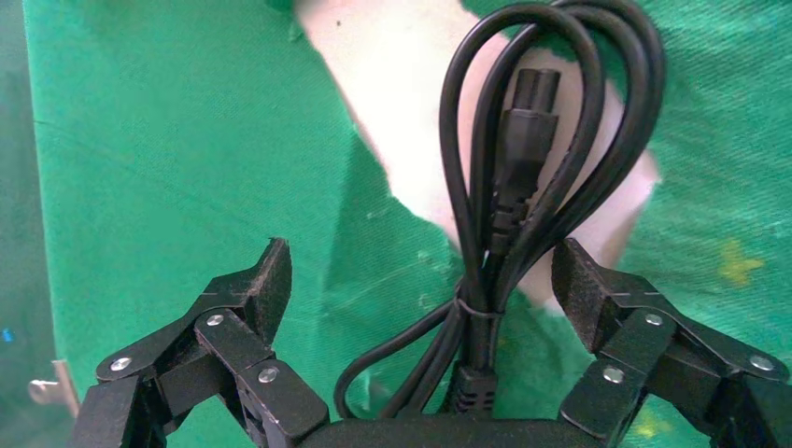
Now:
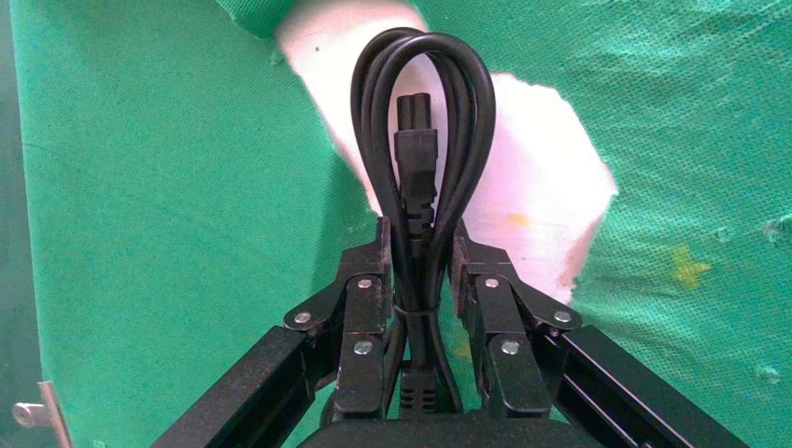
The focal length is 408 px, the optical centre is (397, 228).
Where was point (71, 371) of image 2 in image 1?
[85, 351]
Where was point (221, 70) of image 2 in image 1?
[237, 46]
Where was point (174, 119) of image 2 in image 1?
[187, 97]
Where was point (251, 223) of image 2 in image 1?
[266, 207]
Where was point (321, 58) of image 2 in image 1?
[343, 33]
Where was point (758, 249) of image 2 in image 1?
out of view
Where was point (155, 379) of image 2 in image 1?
hidden
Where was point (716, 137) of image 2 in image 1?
[779, 122]
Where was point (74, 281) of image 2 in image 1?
[87, 262]
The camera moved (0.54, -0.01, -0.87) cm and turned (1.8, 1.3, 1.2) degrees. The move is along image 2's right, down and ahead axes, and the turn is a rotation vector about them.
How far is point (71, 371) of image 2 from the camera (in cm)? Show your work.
Match in image 1: (85, 351)
Lens distortion: small
Corrected for the turn = (85, 351) rotated by (-1.8, -1.3, -1.2) degrees = (70, 374)
Shift in y = 374 - 371 = 3 px, too small to triangulate
Estimated depth ≈ 34.8 cm
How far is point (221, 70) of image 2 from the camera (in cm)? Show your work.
Match in image 1: (237, 46)
Lens distortion: small
Corrected for the turn = (237, 46) rotated by (-1.8, -1.3, -1.2) degrees = (225, 63)
Shift in y = 63 - 70 = -7 px, too small to triangulate
Estimated depth ≈ 20.5 cm
